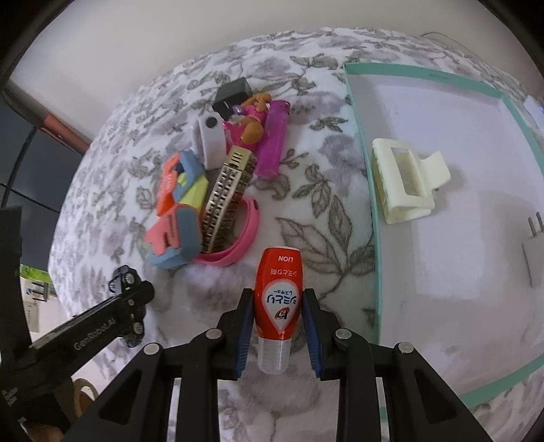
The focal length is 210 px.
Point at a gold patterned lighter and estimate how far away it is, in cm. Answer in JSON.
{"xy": [227, 200], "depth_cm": 14.0}
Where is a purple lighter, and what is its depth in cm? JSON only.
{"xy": [272, 149], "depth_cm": 16.7}
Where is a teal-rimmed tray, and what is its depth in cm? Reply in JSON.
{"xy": [442, 272], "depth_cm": 10.8}
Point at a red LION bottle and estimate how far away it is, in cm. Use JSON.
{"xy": [278, 300], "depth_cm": 10.8}
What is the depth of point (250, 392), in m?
0.128
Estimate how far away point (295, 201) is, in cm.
15.9
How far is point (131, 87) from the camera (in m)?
0.481
